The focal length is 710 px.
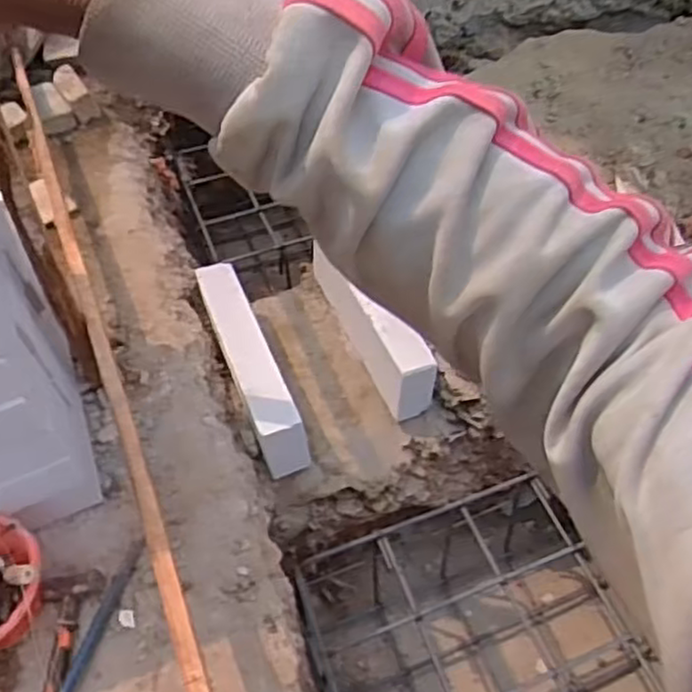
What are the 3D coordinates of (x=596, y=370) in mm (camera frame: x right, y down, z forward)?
(93, 9, 262)

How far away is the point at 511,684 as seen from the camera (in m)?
2.153

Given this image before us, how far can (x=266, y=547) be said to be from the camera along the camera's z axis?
5.323 ft

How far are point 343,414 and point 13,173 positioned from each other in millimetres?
986

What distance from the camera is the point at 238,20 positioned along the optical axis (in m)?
0.242

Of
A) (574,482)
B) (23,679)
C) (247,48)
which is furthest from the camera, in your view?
(23,679)

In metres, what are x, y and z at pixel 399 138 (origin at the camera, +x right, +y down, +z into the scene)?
(0.019, -0.074, 0.249)

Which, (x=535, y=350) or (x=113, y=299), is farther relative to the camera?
(x=113, y=299)

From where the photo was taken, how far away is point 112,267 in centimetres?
215.1

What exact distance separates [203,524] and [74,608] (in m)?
0.287

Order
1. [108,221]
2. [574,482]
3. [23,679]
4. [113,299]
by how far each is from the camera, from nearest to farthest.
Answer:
[574,482]
[23,679]
[113,299]
[108,221]

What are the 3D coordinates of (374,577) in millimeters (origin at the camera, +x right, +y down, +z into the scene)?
(89, 712, 2235)

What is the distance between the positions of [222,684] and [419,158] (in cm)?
137.3

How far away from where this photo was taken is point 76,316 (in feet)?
5.404

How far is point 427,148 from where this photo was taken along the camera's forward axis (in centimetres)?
25.5

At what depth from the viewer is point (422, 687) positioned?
2.213 metres

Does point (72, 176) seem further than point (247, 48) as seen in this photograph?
Yes

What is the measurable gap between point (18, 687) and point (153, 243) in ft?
4.039

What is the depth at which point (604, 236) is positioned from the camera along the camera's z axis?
0.255m

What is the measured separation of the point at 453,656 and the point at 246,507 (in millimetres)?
1062

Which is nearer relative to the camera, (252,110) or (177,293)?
(252,110)

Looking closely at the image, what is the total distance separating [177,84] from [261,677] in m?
1.366

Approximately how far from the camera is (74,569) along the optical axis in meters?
1.549
